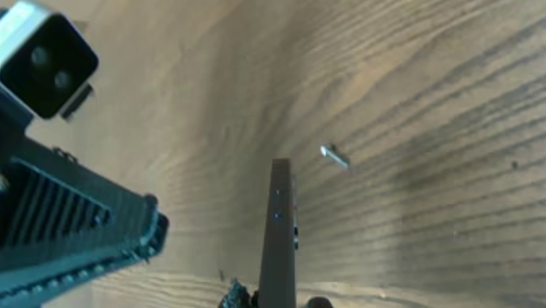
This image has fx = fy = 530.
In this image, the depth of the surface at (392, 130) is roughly 0.270 metres.
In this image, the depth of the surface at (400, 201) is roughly 0.266 metres.
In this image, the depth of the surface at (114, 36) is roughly 0.705 metres.
